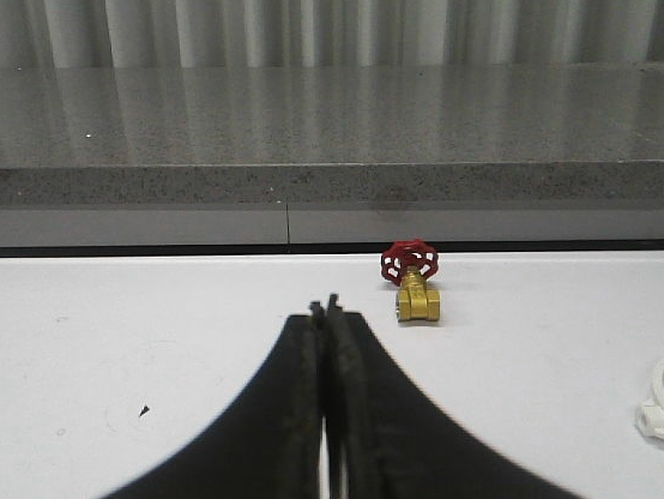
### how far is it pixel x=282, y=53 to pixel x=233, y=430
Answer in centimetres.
Approximately 111.9 centimetres.

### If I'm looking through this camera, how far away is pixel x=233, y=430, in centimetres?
Approximately 7.9 centimetres.

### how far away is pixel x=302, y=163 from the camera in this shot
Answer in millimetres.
Approximately 559 millimetres.

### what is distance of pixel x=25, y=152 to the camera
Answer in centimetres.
Approximately 60.1 centimetres.

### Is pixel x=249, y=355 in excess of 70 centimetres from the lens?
No.

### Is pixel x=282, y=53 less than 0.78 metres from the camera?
No.

